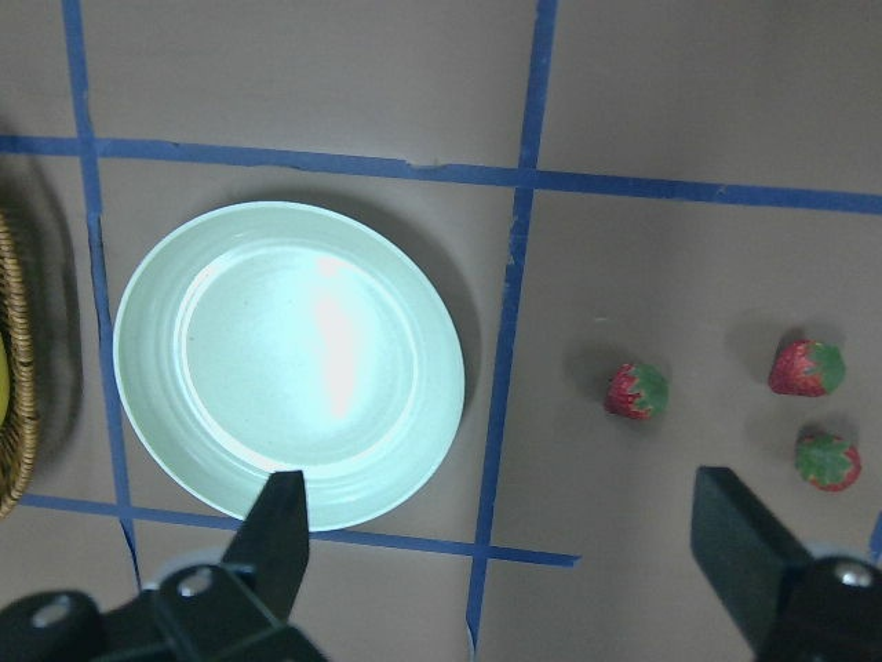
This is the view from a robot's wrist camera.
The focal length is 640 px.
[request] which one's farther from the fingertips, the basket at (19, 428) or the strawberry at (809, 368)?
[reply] the basket
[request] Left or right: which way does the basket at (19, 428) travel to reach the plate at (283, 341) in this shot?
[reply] right
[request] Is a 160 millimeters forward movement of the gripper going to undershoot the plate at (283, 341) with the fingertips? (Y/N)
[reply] Y
